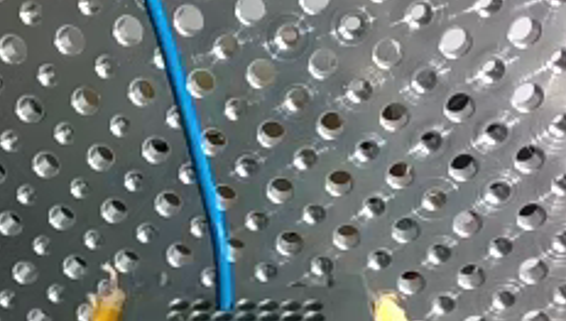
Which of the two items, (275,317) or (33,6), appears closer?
(275,317)

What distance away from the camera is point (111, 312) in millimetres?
128

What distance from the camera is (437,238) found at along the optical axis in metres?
0.254

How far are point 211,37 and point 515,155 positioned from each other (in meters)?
0.104

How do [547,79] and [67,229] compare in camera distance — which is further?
[67,229]

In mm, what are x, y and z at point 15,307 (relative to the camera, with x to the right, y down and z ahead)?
(-102, 56, 273)

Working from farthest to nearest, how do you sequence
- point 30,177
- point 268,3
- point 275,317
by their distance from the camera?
point 30,177 → point 268,3 → point 275,317

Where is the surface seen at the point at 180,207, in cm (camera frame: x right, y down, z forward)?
(-3.6, 1.6, 25.6)

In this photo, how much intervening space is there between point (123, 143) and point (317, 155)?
0.066m

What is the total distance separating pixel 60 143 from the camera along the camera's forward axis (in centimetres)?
25.1

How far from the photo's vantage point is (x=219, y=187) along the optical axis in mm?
257

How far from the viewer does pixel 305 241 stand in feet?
0.844

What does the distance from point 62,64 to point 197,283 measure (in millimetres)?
89

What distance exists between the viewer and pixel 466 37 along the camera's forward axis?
0.234 metres

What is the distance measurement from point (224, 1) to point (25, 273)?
0.414 ft

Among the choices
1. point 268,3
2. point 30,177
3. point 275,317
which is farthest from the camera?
point 30,177

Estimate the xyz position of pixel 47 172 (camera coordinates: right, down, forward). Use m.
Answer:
(-0.083, 0.004, 0.256)

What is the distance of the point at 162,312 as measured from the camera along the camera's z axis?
0.387ft

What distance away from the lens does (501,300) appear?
0.859ft

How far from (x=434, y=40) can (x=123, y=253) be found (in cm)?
12.9

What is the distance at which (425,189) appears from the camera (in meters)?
0.249

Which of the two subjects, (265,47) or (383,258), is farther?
(383,258)

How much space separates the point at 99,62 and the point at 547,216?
15.6 cm
